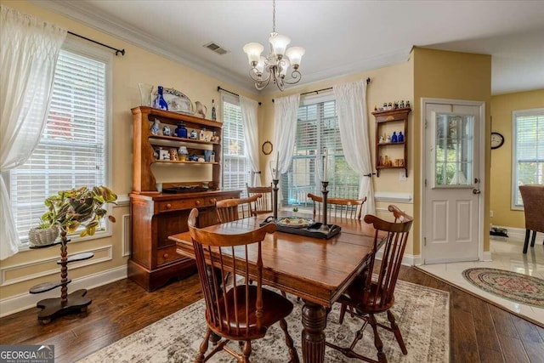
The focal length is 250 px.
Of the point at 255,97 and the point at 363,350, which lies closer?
the point at 363,350

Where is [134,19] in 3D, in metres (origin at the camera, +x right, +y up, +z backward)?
(-1.52, 1.79, -2.72)

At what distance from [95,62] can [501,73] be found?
5.90 m

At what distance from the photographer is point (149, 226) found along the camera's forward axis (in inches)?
105

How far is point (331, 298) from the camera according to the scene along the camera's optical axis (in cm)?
108

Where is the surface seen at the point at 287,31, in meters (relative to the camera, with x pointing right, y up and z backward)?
(0.19, 1.78, -2.90)

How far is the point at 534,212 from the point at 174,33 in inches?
226

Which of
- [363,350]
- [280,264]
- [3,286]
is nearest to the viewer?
[280,264]

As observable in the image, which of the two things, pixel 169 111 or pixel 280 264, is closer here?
pixel 280 264

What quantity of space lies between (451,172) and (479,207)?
2.06ft

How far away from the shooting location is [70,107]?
251cm

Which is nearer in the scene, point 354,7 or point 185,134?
point 354,7

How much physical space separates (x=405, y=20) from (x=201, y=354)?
360 cm

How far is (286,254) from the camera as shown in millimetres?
1447

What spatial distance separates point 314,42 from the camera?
318cm

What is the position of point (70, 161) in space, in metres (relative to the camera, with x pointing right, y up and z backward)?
(-2.08, 0.20, -2.53)

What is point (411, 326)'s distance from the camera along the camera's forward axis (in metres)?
1.99

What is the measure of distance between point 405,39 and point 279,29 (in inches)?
63.8

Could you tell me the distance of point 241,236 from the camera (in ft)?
3.74

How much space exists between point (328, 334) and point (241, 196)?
2964 mm

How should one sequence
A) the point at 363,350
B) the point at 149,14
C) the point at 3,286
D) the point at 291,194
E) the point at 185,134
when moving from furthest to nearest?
the point at 291,194 > the point at 185,134 > the point at 149,14 > the point at 3,286 > the point at 363,350

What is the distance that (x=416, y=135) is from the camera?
339 centimetres

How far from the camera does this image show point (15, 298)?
219cm
